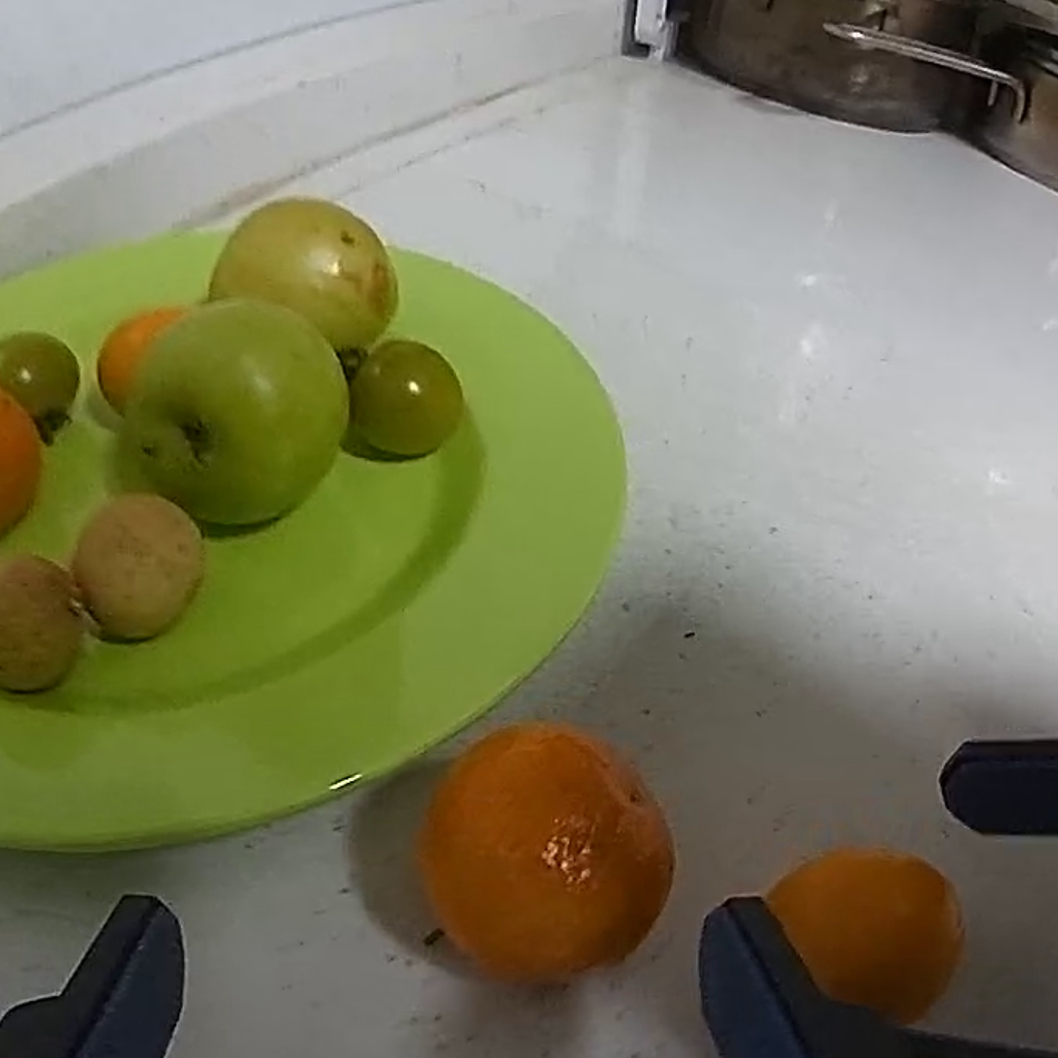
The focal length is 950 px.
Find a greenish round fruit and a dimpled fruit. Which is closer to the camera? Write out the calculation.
Greenish round fruit: at (404, 395), depth ≈ 22.0 cm
Dimpled fruit: at (138, 556), depth ≈ 18.0 cm
Comparison: 18.0 < 22.0
Closer: dimpled fruit
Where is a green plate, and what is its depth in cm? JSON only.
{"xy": [353, 631], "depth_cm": 19.3}
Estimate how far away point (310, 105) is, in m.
0.350
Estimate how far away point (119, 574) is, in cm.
17.9
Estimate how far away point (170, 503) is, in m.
0.191
